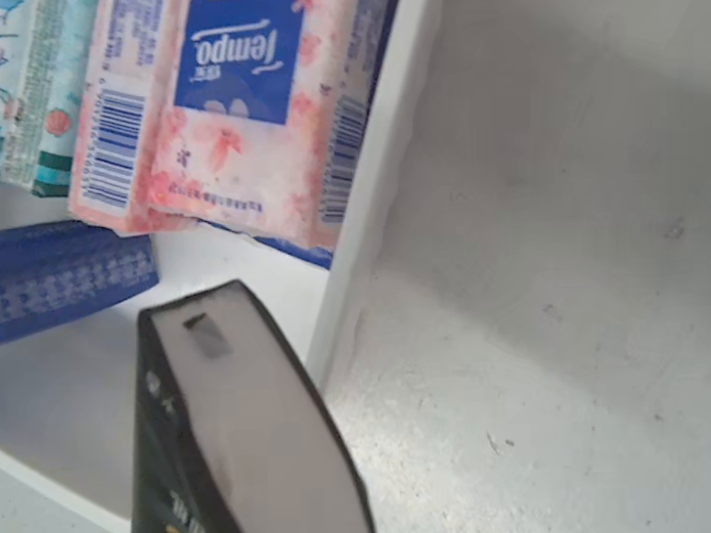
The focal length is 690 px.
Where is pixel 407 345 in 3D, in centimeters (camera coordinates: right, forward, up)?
(1.3, 21.6, -2.1)

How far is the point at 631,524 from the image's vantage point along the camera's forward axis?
207mm

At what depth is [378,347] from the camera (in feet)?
0.714

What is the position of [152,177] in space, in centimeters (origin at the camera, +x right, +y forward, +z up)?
(-5.1, 16.4, 2.1)

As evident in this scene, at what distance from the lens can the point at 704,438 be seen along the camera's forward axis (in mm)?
201

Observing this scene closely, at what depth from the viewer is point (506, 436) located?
0.696 feet

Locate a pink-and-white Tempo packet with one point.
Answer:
[262,70]

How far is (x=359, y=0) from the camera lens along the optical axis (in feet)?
0.497

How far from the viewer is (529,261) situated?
0.673ft

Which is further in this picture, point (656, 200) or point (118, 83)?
point (656, 200)

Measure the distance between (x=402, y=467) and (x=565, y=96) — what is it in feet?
0.363

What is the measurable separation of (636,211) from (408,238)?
59 mm

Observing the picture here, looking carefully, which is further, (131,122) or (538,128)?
(538,128)

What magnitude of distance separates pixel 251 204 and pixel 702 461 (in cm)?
13.3

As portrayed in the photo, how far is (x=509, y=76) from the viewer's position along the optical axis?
0.657 ft

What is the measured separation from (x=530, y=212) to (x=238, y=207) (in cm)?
8.8

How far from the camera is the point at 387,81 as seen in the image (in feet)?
0.471

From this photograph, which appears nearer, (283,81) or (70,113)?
(283,81)

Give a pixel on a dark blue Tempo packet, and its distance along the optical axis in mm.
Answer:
(7, 295), 176 mm
